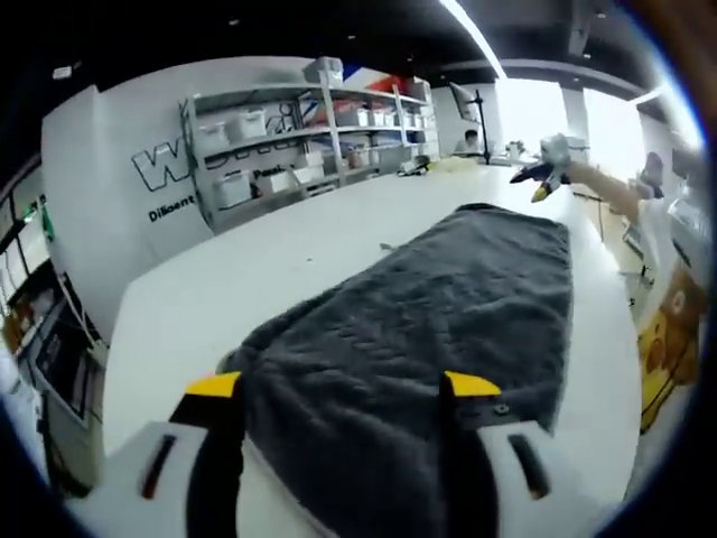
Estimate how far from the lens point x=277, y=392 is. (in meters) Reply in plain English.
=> Roughly 0.19 metres.
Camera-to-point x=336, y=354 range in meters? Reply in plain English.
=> Depth: 0.23 metres.
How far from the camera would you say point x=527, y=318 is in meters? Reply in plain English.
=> Estimated at 0.22 metres.
